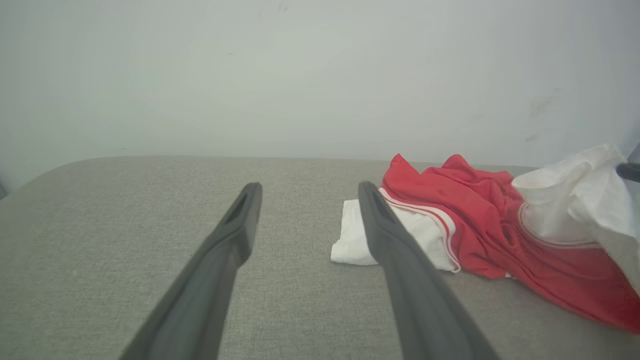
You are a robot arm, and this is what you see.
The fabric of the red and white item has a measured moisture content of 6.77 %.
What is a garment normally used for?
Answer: Wearing on the body
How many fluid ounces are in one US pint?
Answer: 16 fluid ounces
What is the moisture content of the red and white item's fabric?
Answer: 6.77 %
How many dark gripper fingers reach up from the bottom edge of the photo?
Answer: Two gripper fingers reach up from the bottom edge.
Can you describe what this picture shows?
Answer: A gripper's two dark fingers extend over a grey surface with crumpled red and white fabric lying on the right, in front of a plain pale wall.
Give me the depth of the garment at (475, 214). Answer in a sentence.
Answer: In camera coordinates, the garment at (475, 214) has a depth of 244 millimeters.
